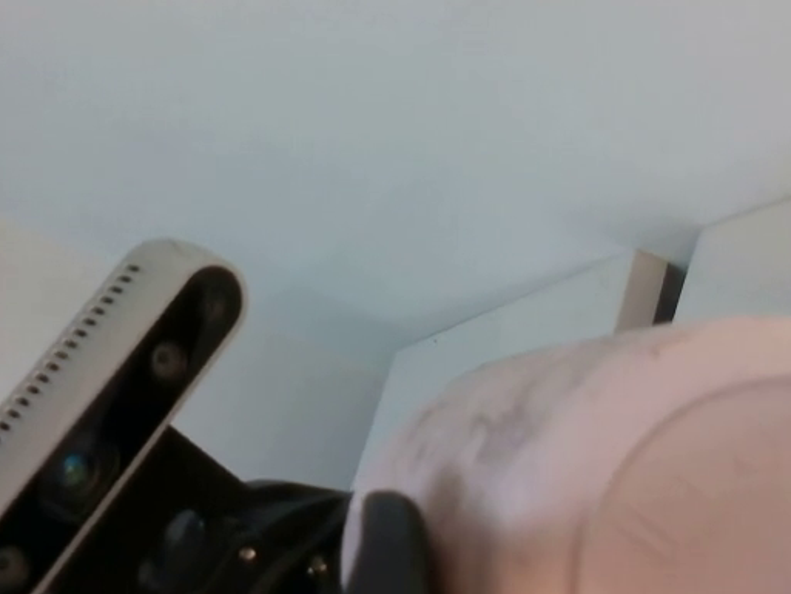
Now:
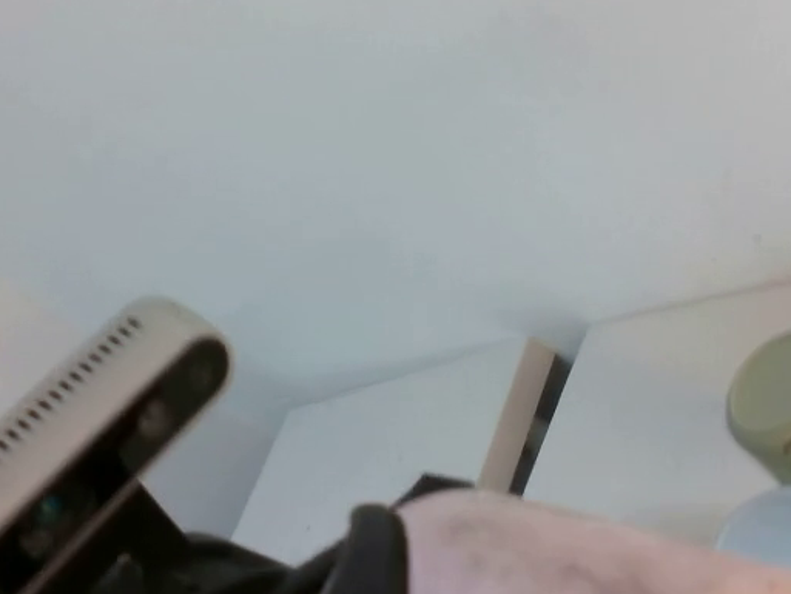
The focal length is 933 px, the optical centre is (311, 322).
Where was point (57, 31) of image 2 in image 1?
out of view
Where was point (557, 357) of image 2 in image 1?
[670, 266]
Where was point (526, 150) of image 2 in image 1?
[605, 44]
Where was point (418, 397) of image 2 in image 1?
[524, 325]
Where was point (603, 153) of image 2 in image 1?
[693, 34]
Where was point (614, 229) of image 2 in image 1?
[716, 118]
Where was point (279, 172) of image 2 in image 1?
[344, 109]
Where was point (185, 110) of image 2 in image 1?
[238, 59]
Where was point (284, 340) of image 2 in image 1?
[378, 282]
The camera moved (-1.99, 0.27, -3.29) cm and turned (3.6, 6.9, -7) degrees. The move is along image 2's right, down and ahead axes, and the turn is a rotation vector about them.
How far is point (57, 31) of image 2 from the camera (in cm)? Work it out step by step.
In image 1: out of view, so can't triangulate
Depth by eye ≈ 77.4 cm
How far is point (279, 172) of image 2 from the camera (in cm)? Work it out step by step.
In image 1: (344, 109)
Lens distortion: small
Corrected for the turn = (344, 109) rotated by (-3.6, -6.9, 7) degrees = (254, 168)
Parallax in x = 254 - 279 = -25 px
Pixels from centre = 254 - 311 = -57 px
Depth = (focal length · move right - pixels from centre · move ahead) / parallax = (933 · (-1.99) - (-57) · (-3.29)) / (-25) = (-1856.67 - 187.53) / (-25) = -2044.2 / (-25) = 81.8 cm
